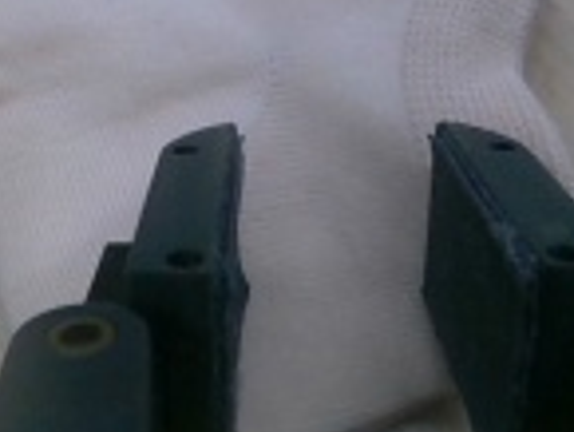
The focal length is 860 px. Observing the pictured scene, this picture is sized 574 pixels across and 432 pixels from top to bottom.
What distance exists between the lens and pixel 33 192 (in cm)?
10.4

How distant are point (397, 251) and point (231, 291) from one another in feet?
0.085

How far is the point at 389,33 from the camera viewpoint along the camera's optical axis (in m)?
0.108

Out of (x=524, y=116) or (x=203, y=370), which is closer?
(x=203, y=370)

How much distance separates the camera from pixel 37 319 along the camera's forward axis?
71mm

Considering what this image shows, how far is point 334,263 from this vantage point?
9.8 centimetres

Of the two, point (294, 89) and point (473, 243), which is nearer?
point (473, 243)

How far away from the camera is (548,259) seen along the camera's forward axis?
0.238ft

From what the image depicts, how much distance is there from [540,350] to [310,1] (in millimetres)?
60

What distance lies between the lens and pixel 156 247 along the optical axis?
0.249 ft

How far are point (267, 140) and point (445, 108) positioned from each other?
2.2 centimetres

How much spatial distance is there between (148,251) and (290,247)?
2.7 centimetres

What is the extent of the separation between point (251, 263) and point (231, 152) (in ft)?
0.045

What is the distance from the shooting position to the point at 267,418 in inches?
3.69

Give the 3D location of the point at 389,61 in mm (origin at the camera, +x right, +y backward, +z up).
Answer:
(13, -105, 19)

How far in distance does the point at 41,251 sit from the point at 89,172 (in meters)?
0.012

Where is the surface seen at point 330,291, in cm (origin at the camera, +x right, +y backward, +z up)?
(0.5, -9.7, -0.8)

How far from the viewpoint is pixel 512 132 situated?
102 millimetres

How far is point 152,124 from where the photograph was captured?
0.108 metres

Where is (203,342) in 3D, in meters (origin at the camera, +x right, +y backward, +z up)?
(-0.007, -0.074, -0.011)
